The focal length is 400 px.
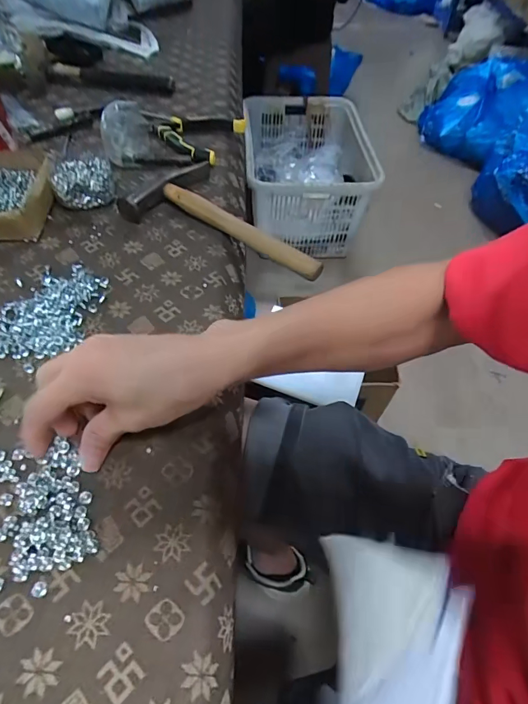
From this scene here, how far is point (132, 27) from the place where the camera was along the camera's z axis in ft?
2.733

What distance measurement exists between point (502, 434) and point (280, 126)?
140.9cm

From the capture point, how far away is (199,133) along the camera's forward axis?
60.5 centimetres

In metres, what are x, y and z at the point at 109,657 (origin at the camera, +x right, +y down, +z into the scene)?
(-0.092, 0.182, 0.239)

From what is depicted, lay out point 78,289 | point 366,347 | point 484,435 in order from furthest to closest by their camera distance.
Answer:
point 484,435 → point 78,289 → point 366,347

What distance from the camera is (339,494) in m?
0.452

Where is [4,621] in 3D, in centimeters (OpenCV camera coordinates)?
(-16.0, 16.6, 24.7)

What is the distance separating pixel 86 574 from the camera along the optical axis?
0.263 meters

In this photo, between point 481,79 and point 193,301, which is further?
point 481,79

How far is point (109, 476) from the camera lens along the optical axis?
0.991 feet

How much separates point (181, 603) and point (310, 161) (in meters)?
1.698

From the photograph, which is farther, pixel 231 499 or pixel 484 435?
pixel 484 435

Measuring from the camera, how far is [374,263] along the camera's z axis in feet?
5.597

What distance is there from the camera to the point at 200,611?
255mm

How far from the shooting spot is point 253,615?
872mm

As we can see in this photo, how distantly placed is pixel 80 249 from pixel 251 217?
1037 mm

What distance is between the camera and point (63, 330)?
37.1 centimetres

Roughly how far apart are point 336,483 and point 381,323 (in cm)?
21.5

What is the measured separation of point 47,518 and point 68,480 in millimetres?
27

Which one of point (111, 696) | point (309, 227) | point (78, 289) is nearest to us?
point (111, 696)

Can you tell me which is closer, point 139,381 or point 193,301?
point 139,381

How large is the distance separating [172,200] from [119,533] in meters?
0.376

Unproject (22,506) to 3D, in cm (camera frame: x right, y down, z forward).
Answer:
(-17.2, 11.0, 28.5)
